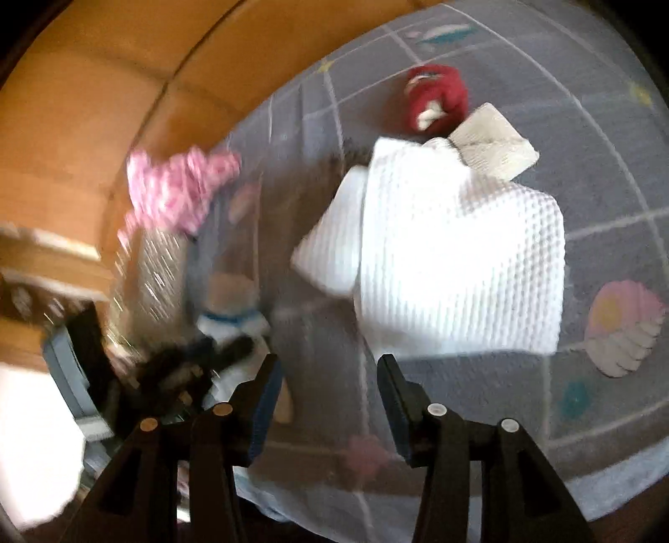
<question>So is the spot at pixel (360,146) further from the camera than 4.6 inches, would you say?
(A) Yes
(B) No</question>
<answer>(A)</answer>
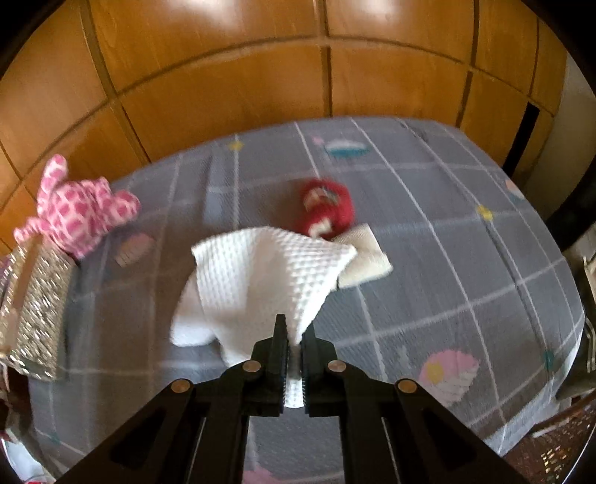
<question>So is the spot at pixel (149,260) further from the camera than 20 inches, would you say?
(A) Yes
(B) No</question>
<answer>(B)</answer>
